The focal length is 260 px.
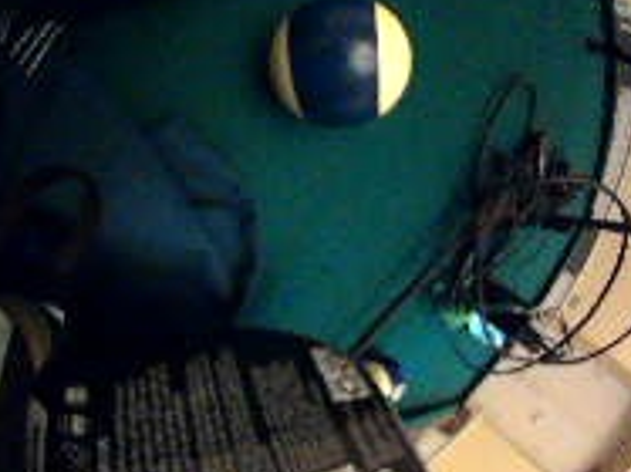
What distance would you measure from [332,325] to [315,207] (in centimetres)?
11.1

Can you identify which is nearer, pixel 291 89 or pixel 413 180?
pixel 291 89

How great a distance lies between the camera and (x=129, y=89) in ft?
0.296

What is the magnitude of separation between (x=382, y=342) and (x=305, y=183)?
219mm

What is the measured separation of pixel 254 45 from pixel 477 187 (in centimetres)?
21.8

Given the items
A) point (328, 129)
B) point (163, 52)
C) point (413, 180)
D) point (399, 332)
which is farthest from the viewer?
point (399, 332)

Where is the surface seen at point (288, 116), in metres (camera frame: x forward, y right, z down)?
(0.130, -0.014, -0.064)

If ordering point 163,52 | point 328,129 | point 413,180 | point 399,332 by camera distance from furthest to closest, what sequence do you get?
point 399,332
point 413,180
point 328,129
point 163,52

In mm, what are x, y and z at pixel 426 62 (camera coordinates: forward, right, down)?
(151, 78, -123)

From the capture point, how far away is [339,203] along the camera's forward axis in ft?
0.540

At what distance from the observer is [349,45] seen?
0.084m

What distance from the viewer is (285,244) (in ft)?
0.516

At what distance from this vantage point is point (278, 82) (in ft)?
0.338

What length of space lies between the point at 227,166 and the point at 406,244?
0.158 m

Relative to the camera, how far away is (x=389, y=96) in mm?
103

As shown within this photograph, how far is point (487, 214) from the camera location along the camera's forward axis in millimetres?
214

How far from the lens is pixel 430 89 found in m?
0.160

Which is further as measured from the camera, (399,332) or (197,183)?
(399,332)

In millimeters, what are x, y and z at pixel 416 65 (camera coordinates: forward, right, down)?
(151, 70, -119)

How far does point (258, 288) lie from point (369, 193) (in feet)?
0.319

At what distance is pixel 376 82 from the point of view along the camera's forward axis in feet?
0.312

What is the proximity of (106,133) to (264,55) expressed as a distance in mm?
84
